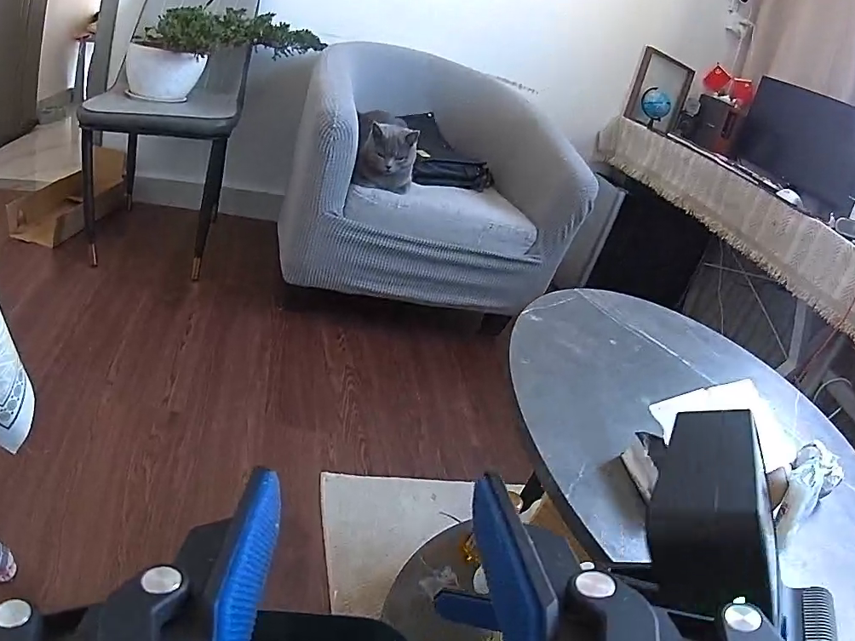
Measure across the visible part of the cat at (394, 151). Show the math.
True size ~ 12.3 cm
Endpoints: (358, 147), (416, 154)
Size in pixels = sqrt((416 - 358)**2 + (154 - 147)**2) = 58 px
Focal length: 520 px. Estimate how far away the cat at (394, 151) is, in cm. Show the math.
Depth = focal length * true size / size in pixels = 520 * 12.3 / 58 = 110.3 cm
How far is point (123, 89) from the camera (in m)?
1.185
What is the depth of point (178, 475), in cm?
82.4
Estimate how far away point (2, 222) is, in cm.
133.2
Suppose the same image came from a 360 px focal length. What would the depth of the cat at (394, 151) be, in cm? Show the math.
Depth = focal length * true size / size in pixels = 360 * 12.3 / 58 = 76.3 cm
